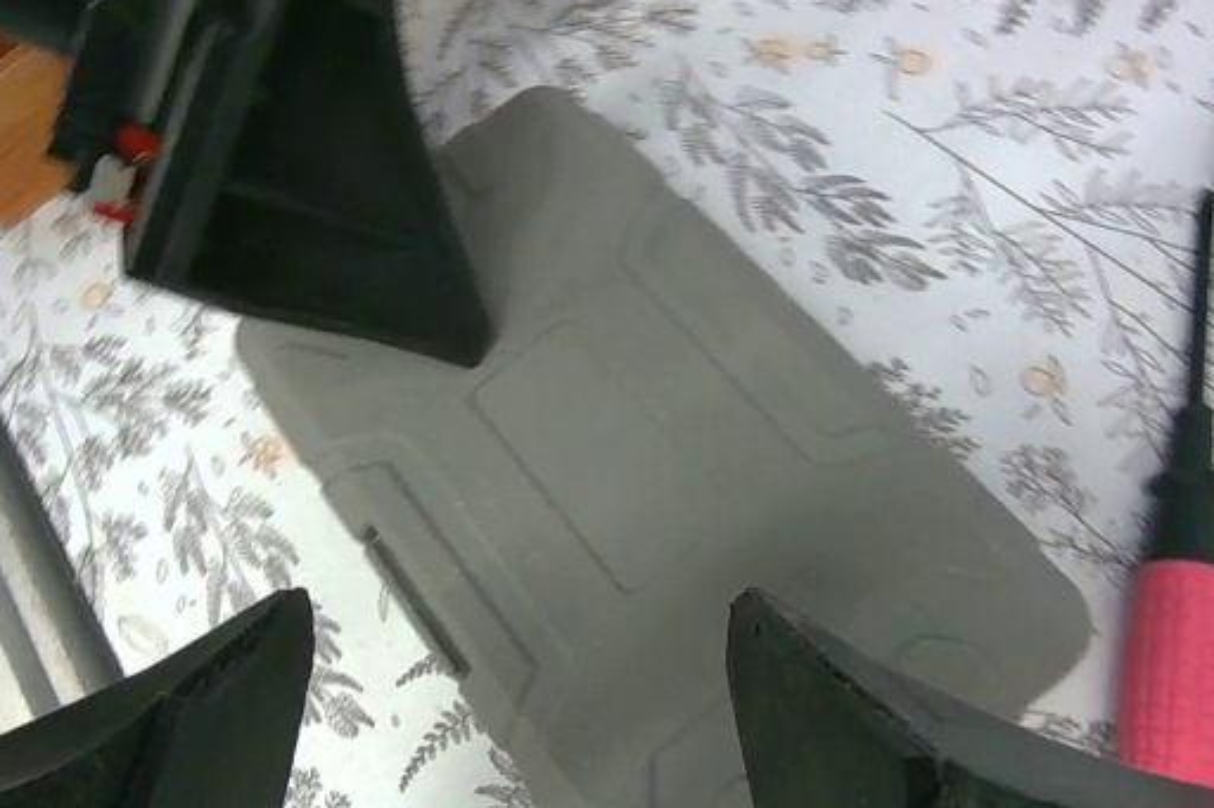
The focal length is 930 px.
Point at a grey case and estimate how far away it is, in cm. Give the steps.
Position in the image: (667, 444)
Opposite edges: (448, 662), (835, 346)
Size in the image = √((835 − 448)² + (662 − 346)²) = 500 px
Actual size ≈ 11.3 cm
Depth = focal length × actual size / size in the image = 930 × 11.3 / 500 = 21.0 cm
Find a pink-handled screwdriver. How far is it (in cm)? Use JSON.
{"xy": [1179, 681], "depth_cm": 19.9}
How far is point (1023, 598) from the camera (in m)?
0.19
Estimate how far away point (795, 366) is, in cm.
21.0
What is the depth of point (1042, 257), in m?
0.25
